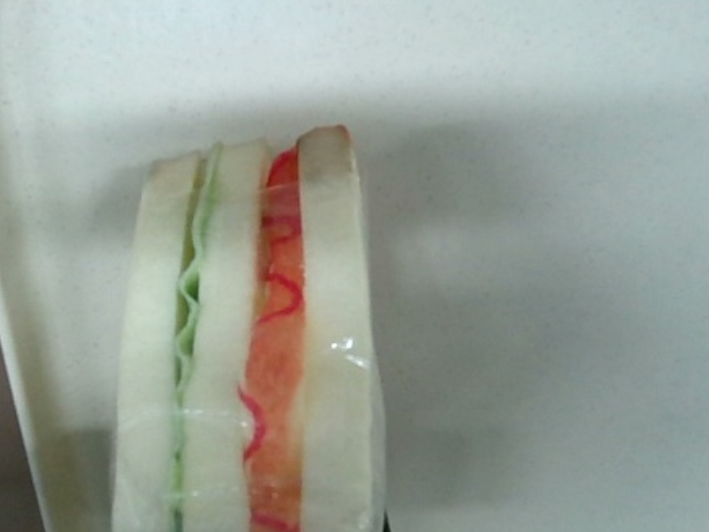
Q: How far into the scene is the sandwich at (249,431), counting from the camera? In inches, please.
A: 4.2 inches.
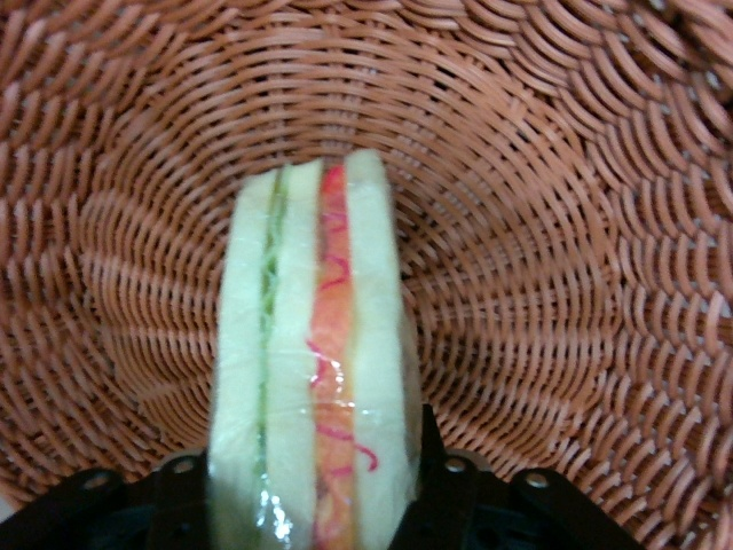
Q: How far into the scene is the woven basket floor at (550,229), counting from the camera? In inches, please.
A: 6.0 inches.
